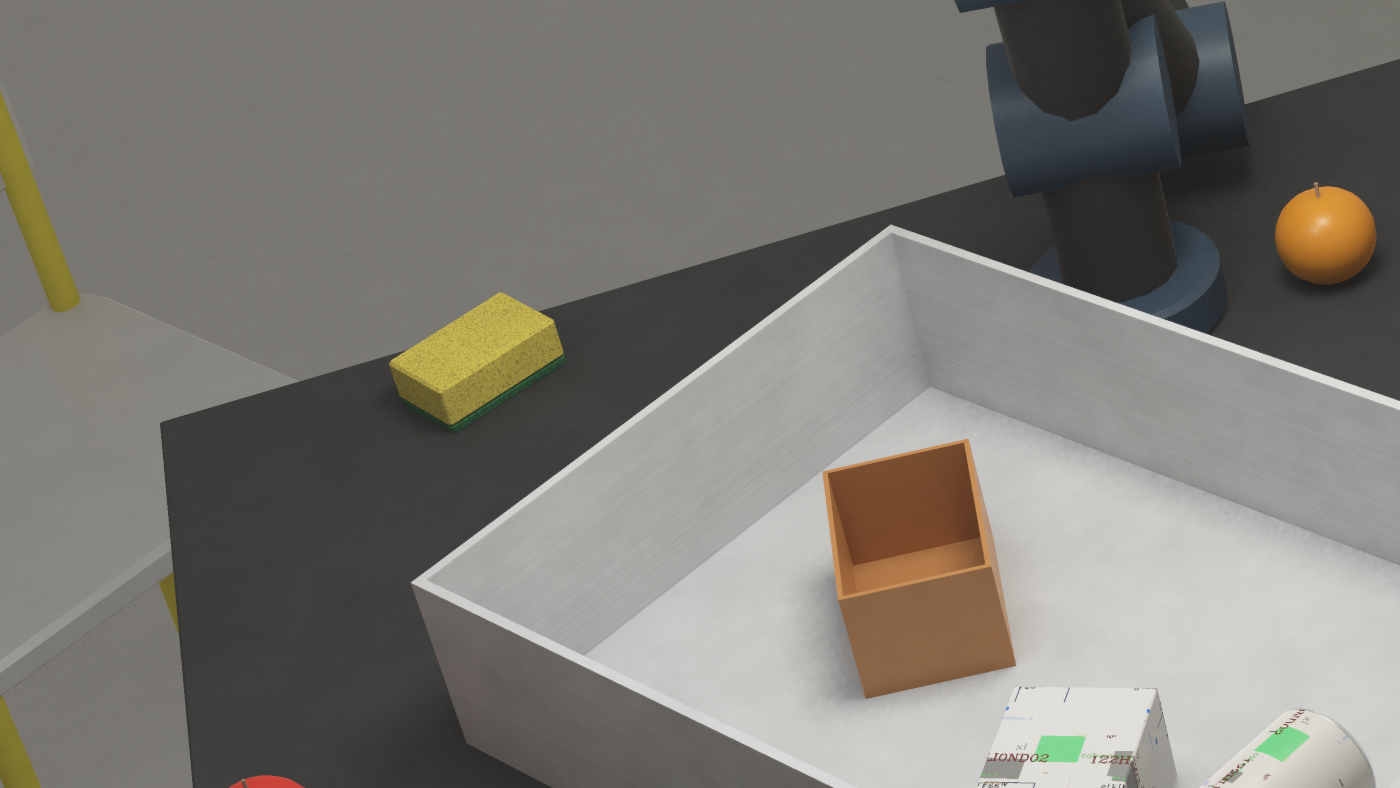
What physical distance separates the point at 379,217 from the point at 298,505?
2071mm

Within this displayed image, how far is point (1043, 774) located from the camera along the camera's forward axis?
2.21 meters

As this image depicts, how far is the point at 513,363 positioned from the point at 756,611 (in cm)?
32.9

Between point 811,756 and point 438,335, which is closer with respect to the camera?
point 811,756

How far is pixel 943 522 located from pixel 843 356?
14.6cm

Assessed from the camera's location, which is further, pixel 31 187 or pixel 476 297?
pixel 476 297

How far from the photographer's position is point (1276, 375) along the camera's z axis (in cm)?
237.4

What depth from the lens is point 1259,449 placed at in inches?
95.45

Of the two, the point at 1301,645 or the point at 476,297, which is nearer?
the point at 1301,645

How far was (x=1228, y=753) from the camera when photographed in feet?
7.51

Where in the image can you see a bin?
[911,542]

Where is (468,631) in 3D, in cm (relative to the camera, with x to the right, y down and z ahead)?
(-13.0, 13.4, 237.8)

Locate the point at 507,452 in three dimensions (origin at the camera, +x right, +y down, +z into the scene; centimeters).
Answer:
(-12.3, 3.7, 270.4)

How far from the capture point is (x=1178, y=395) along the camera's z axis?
8.051 feet

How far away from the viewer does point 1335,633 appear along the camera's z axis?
2.35 meters

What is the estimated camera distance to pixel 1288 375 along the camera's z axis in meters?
2.37

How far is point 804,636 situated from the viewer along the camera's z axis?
8.089 ft

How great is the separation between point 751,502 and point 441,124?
2395mm
